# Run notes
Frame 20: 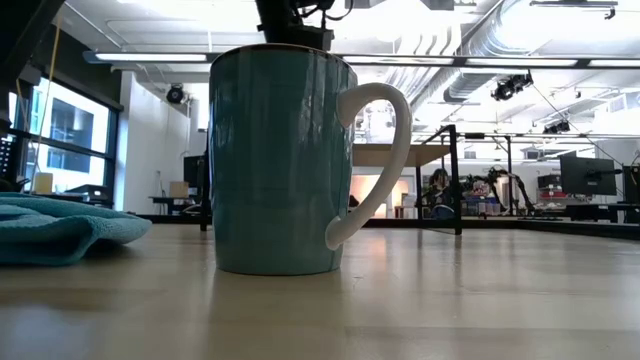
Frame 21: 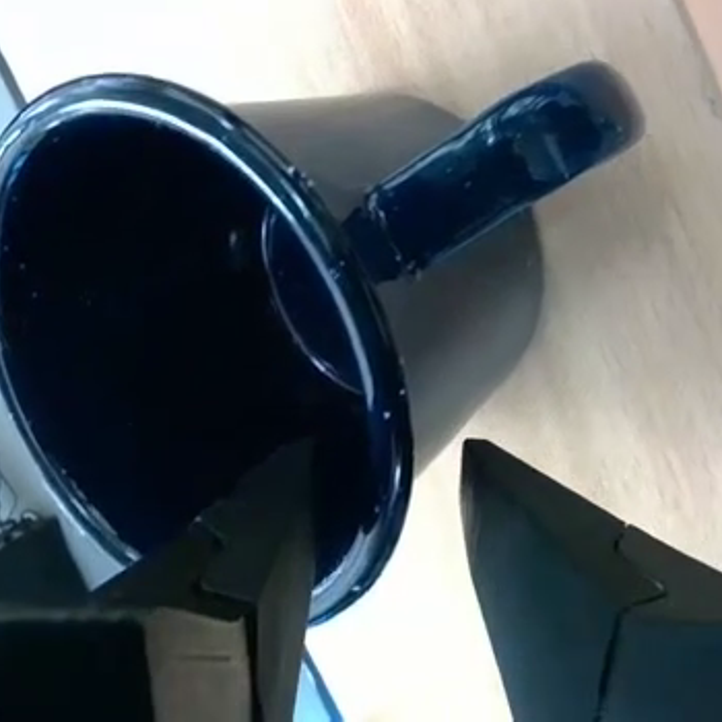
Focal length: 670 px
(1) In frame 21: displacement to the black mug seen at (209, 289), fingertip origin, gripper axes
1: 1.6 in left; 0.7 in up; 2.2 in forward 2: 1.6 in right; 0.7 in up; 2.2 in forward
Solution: 1
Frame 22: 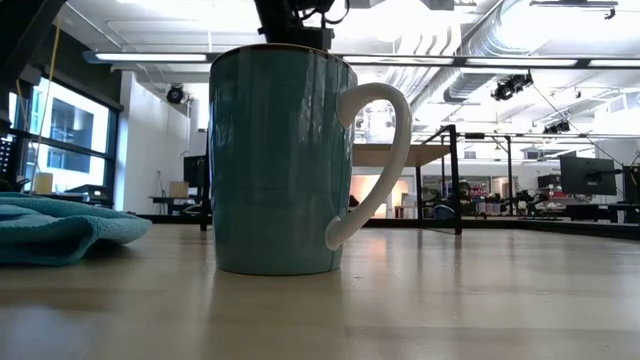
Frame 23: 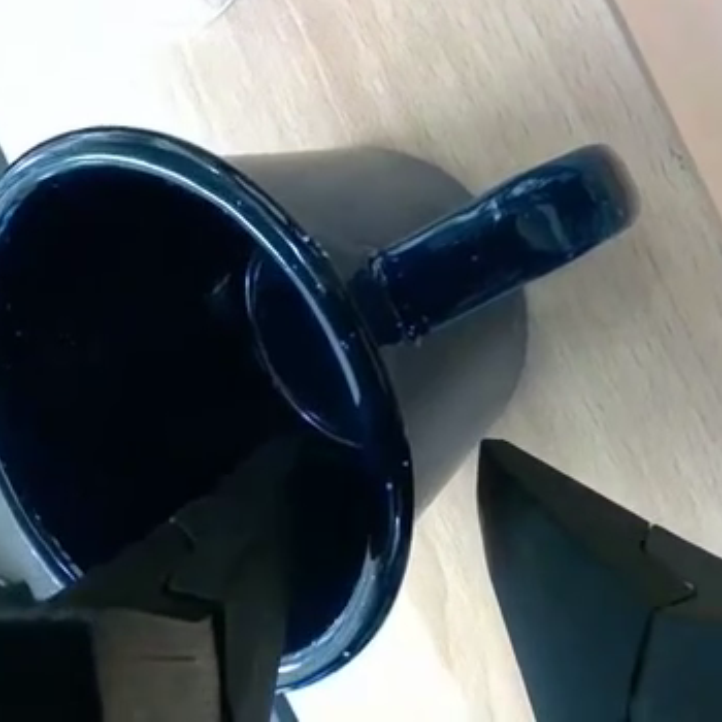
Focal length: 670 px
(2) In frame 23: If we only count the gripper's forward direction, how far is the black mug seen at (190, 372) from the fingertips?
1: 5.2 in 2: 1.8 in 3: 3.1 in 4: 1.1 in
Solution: 2
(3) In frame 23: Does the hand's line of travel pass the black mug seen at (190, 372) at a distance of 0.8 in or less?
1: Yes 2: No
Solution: 2
